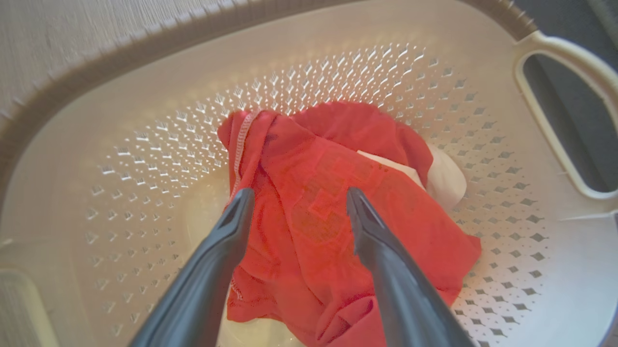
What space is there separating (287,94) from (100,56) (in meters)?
0.111

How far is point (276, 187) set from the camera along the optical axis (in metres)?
0.163

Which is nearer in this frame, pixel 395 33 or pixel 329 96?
pixel 395 33

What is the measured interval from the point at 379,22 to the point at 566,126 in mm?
328

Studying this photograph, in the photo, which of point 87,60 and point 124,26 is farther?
point 124,26

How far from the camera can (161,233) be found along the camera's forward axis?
0.196 meters

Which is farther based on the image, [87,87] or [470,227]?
[470,227]

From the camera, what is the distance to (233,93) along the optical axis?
155 millimetres

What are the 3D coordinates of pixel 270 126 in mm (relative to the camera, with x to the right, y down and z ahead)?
(-26, -27, 164)

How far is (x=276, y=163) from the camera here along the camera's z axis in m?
0.165

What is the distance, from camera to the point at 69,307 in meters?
0.113

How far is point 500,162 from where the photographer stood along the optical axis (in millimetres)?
163

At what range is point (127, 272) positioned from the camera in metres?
0.160

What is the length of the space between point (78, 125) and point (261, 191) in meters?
0.103

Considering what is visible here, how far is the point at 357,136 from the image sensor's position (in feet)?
0.608

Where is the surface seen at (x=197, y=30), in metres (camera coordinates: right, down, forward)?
(-0.048, -0.060, 0.102)

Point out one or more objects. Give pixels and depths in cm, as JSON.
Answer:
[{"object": "basket", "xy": [144, 159], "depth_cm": 16.1}, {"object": "clothing", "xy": [309, 217], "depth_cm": 15.6}]

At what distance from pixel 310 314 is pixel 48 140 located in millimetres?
175
